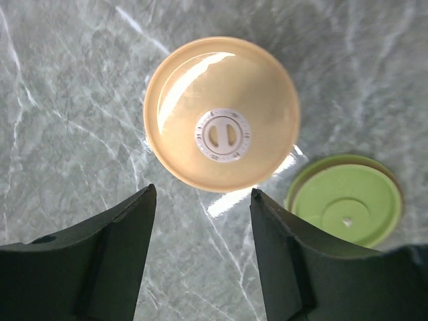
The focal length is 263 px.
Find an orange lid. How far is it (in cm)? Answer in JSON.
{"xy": [220, 87], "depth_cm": 18.7}
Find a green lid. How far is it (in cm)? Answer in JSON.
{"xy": [348, 200], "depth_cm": 26.4}
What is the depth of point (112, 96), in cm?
27.3
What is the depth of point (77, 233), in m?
0.082
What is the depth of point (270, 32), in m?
0.232
